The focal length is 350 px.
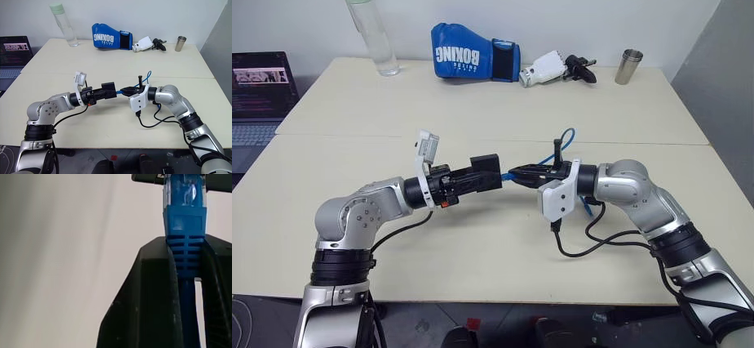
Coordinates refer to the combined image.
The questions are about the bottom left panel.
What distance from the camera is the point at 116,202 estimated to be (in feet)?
0.97

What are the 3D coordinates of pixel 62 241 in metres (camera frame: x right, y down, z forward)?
(-0.035, -0.014, 0.233)

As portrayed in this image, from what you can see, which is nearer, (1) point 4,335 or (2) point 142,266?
(2) point 142,266

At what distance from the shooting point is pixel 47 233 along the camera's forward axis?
22.1 cm

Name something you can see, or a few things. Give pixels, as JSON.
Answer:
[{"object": "blue Ethernet cable", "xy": [184, 199]}]

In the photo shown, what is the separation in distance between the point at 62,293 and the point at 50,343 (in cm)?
3.1

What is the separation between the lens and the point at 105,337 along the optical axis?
6.8 cm

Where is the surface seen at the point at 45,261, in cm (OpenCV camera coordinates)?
(-4.3, 0.0, 21.7)

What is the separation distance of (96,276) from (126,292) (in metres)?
0.18

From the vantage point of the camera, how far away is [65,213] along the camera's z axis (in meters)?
0.24

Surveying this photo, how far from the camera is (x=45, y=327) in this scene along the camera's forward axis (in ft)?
0.69

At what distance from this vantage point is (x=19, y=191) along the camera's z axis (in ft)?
0.68

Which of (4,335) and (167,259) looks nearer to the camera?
(167,259)

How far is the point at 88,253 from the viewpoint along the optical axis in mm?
254

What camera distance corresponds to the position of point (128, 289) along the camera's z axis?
0.08 meters

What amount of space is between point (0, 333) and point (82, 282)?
71 millimetres

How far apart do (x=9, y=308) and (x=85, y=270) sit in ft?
0.23
